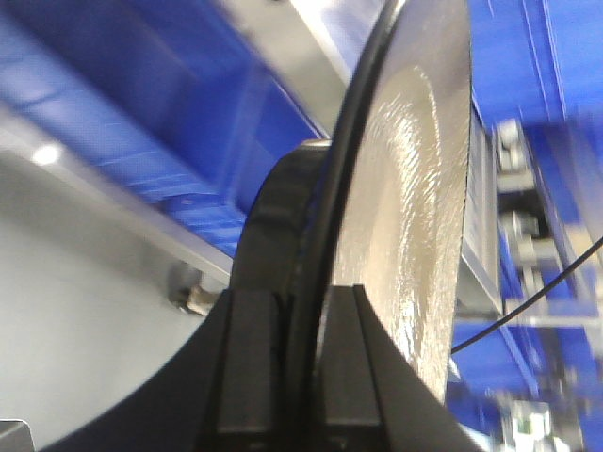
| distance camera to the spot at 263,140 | 97.7cm |
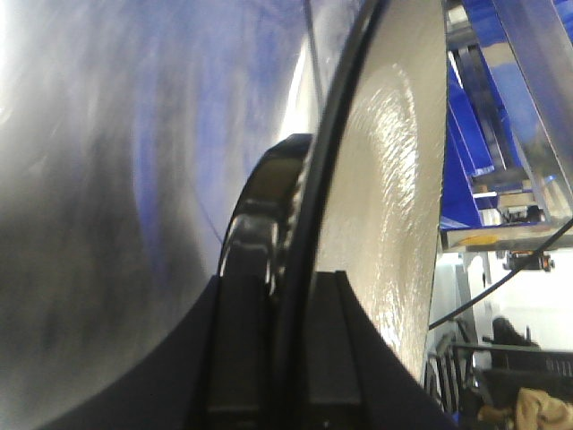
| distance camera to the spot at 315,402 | 7.0cm |
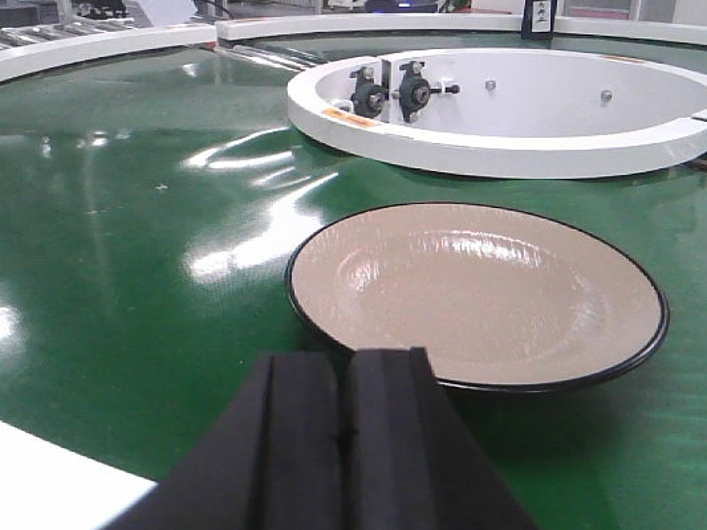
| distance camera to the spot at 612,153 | 65.0cm |
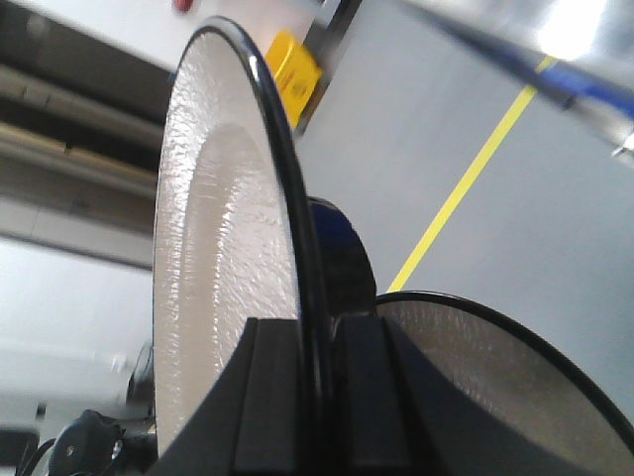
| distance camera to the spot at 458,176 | 183.0cm |
